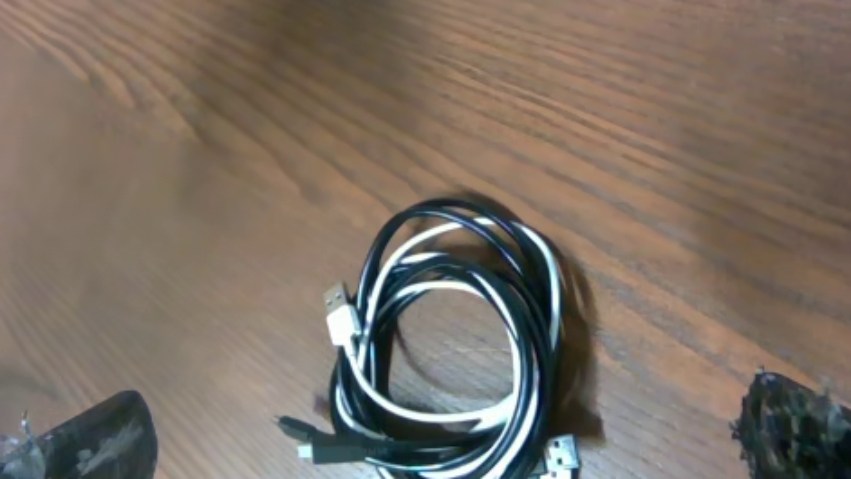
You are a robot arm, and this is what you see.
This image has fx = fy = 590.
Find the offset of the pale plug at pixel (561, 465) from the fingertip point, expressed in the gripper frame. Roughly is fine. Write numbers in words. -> Right: five centimetres, down: ten centimetres and forward: nine centimetres
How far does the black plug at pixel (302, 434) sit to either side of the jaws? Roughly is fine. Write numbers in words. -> Left: six centimetres
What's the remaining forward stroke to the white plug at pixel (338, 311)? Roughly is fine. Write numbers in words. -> Fifteen centimetres
